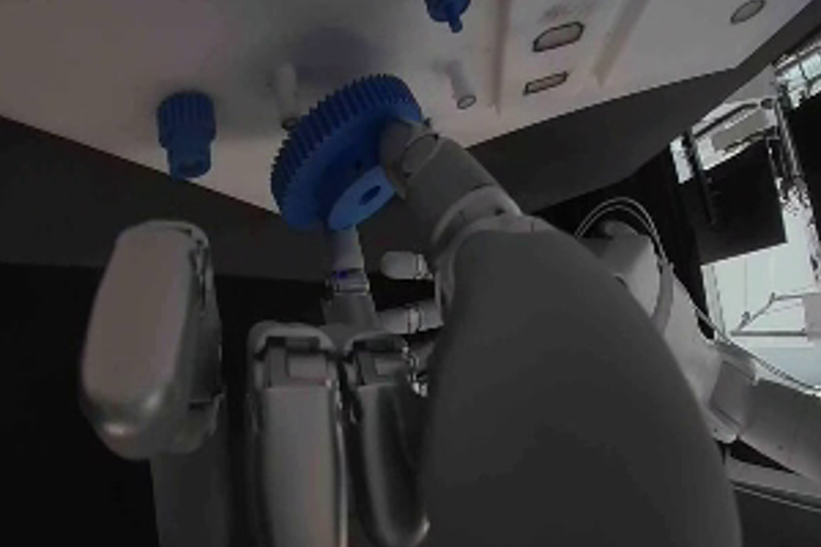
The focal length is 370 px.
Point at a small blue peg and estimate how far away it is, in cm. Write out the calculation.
Pixel: (184, 129)
Edges: (186, 91), (186, 179)
Span in pixels = 179 - 91 = 88 px
True span ≈ 2.6 cm
Distance from the camera = focal length × true span / span in pixels = 370 × 2.6 / 88 = 10.9 cm
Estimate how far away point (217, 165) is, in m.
0.159
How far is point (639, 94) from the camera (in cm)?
25.0
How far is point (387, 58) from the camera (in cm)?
13.8
